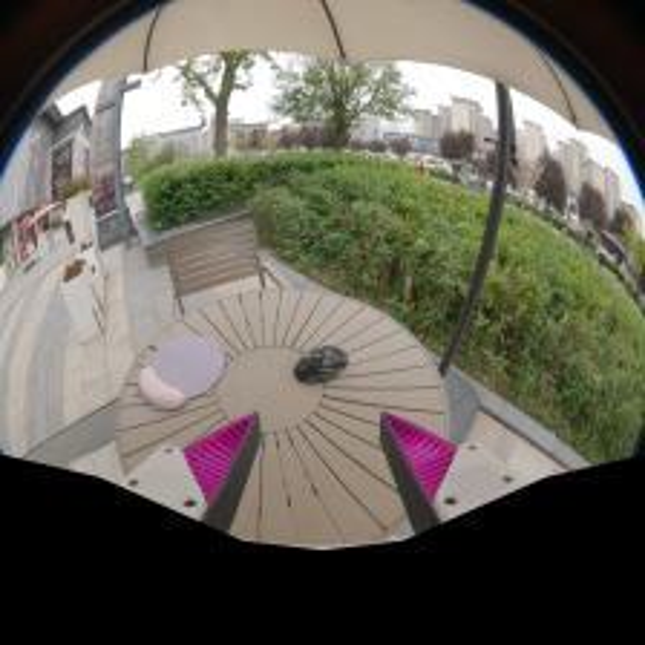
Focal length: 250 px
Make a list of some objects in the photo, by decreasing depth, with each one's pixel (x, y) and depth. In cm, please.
1. green hedge: [174, 194], 261.4 cm
2. brown wooden chair: [226, 249], 118.4 cm
3. purple mouse pad: [179, 370], 55.5 cm

